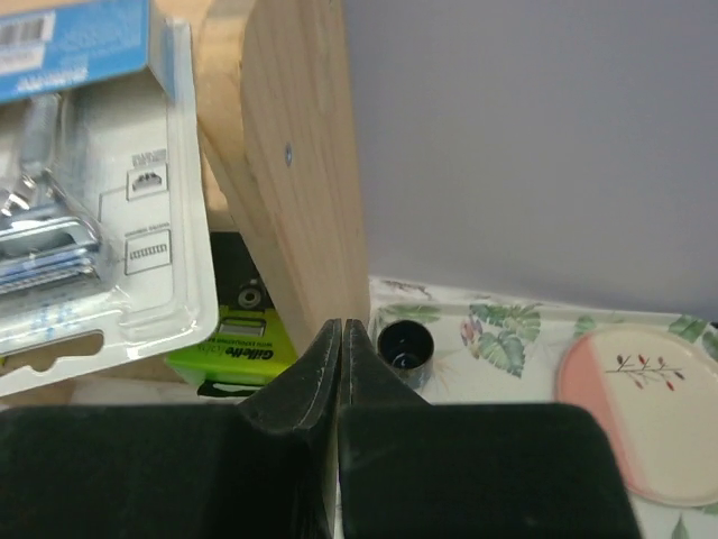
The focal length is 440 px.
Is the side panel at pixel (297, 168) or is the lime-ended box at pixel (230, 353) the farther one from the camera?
The lime-ended box is the farther one.
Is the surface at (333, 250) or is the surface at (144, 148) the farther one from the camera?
The surface at (333, 250) is the farther one.
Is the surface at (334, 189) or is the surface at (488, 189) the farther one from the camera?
The surface at (488, 189) is the farther one.
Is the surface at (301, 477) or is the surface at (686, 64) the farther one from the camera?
The surface at (686, 64) is the farther one.
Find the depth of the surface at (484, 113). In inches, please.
15.8 inches or so.
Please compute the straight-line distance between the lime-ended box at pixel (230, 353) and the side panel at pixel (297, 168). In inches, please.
roughly 6.3 inches
